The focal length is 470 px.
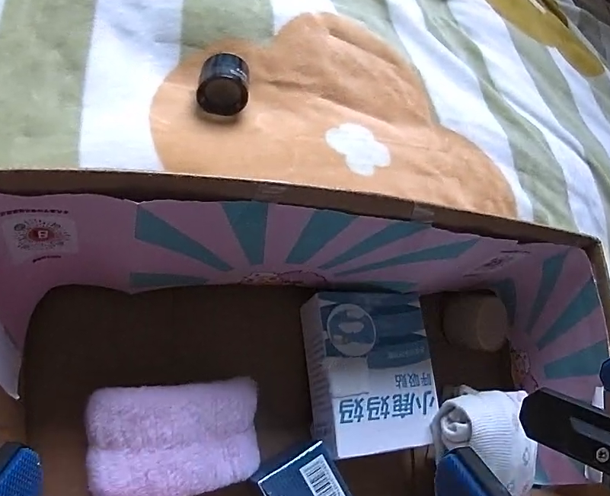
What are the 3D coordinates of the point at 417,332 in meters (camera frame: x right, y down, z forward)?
(0.065, 0.046, 0.262)

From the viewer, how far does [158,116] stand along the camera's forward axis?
11.20 inches

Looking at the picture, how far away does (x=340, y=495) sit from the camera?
8.35 inches

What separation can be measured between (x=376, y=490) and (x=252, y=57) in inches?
11.52

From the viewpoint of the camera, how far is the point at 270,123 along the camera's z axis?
30.1 centimetres

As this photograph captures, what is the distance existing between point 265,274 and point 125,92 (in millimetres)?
159

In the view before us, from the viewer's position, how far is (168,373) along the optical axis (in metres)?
0.231

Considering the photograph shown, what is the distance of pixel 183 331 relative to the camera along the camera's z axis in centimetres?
24.2

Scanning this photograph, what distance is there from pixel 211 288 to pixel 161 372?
5.3cm

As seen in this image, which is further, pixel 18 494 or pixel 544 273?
pixel 544 273

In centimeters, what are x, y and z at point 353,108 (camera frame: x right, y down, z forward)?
(3.5, -9.7, 32.0)

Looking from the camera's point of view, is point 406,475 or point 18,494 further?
point 406,475

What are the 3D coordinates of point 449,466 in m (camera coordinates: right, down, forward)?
(0.037, 0.051, 0.104)

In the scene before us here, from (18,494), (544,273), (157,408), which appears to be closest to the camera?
(18,494)

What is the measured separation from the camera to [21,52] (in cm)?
27.9

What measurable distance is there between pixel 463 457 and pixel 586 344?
201 millimetres

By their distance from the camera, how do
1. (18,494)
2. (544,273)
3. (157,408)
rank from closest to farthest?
(18,494) < (157,408) < (544,273)

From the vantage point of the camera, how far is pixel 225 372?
241 mm

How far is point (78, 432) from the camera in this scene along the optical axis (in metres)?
0.205

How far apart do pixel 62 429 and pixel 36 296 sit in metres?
0.071

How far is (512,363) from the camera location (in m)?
0.307

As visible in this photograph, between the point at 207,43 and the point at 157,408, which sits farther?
the point at 207,43

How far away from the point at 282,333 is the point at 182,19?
24.4 centimetres
